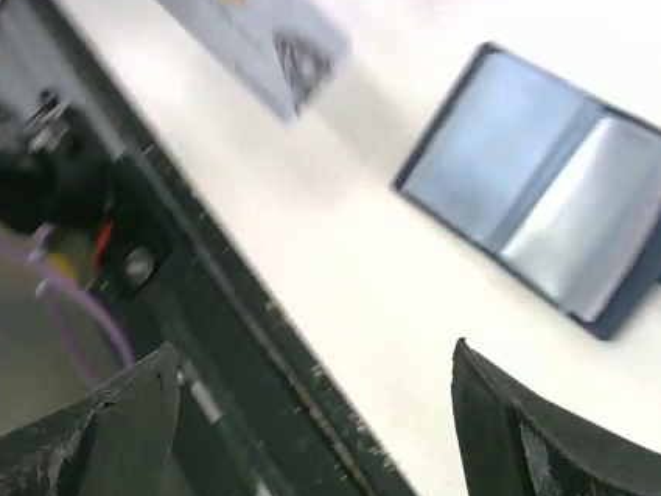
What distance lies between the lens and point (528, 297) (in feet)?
1.120

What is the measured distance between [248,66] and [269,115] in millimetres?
240

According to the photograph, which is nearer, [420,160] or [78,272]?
[420,160]

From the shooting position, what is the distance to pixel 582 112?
32.7 centimetres

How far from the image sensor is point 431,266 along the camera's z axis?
14.76 inches

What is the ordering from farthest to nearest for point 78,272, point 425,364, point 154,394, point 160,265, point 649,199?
1. point 78,272
2. point 160,265
3. point 425,364
4. point 649,199
5. point 154,394

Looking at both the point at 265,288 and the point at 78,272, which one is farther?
the point at 78,272

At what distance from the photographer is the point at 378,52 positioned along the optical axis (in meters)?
0.408

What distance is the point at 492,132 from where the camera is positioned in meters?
0.349

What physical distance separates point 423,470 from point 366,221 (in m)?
0.161

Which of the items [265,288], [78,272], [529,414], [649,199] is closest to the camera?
[529,414]

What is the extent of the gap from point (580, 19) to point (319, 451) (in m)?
0.310

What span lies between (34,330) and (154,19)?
1.042ft

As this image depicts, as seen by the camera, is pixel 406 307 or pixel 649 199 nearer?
pixel 649 199

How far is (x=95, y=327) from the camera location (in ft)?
1.798

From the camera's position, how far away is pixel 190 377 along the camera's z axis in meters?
0.479

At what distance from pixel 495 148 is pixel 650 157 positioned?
3.16 inches

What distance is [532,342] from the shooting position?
33.7 centimetres

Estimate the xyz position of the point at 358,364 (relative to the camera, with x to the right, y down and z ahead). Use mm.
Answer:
(18, 77, 398)

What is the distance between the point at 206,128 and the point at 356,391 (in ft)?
0.790

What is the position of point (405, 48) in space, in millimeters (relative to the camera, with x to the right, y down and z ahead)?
(48, -127, 398)

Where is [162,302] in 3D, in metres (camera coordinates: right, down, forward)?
(-0.138, 0.045, 0.503)

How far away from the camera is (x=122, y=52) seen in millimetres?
556
